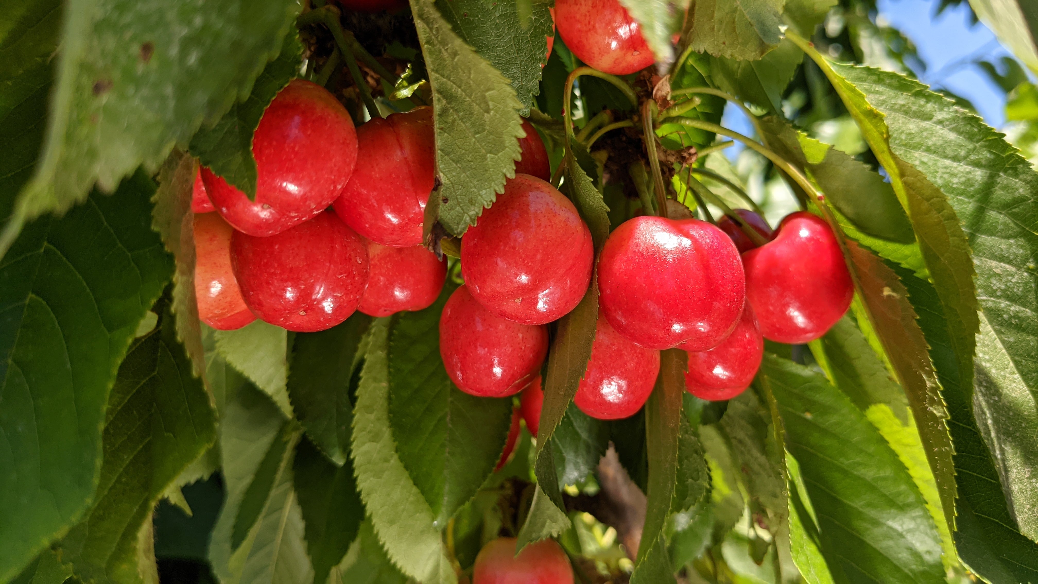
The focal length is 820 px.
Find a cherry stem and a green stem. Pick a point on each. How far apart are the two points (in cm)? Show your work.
Cherry stem: at (754, 147), depth ≈ 15.0 cm
Green stem: at (652, 153), depth ≈ 13.5 cm
Offset across the image ≈ 2.1 cm
Depth offset = 15.0 - 13.5 = 1.5 cm
Total distance = √(offset across the image² + depth offset²) = √(2.1² + 1.5²) = 2.6 cm
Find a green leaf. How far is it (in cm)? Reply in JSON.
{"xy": [440, 417], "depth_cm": 14.6}
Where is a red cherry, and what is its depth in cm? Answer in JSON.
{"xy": [291, 162], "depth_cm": 10.2}
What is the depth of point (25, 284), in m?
0.10
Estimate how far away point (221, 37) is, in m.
0.08
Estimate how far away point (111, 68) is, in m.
0.07
